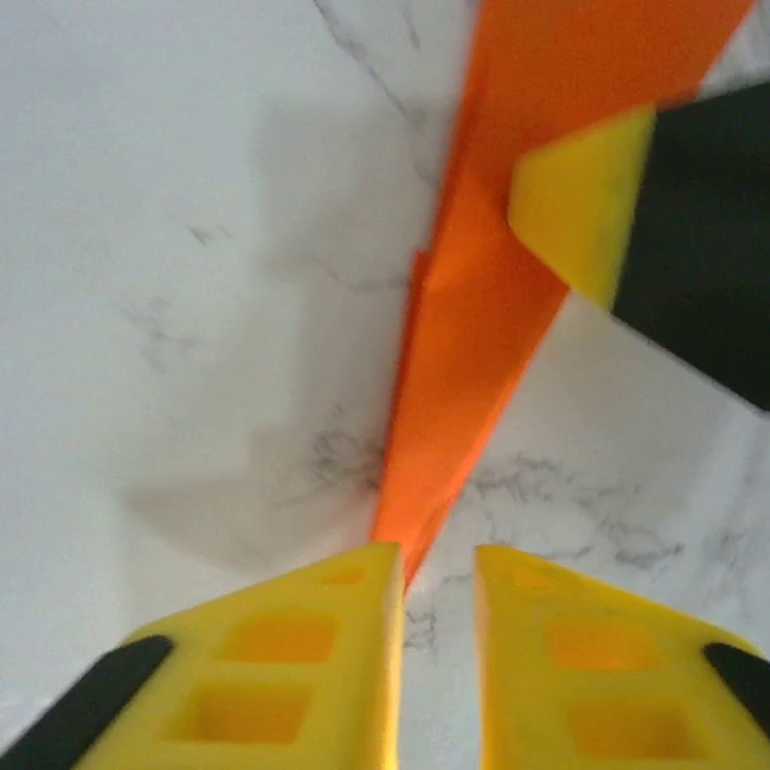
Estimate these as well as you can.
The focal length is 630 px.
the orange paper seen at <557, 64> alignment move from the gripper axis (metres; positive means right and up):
[0.03, 0.07]
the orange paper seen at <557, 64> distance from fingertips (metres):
0.12
